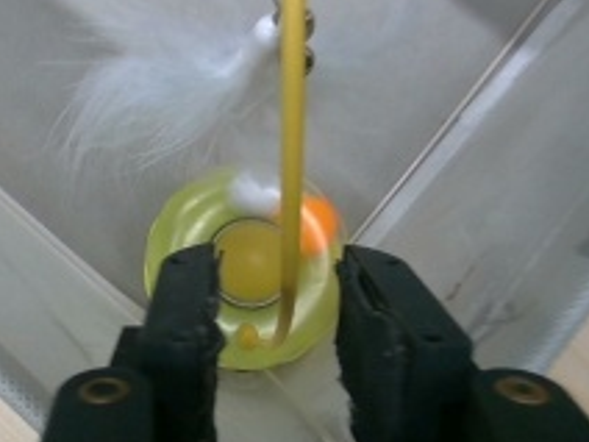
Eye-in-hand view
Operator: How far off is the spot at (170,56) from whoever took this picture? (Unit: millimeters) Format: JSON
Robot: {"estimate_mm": 303}
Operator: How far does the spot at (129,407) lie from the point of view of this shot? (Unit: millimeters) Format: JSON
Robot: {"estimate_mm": 66}
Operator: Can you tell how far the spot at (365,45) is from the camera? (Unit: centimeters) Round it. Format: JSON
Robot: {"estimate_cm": 31}
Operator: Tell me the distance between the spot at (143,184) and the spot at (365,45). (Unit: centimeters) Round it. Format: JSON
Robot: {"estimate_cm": 13}
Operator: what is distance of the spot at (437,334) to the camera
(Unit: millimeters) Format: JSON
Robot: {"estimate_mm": 80}
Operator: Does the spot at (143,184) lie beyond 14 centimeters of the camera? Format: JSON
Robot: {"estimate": true}
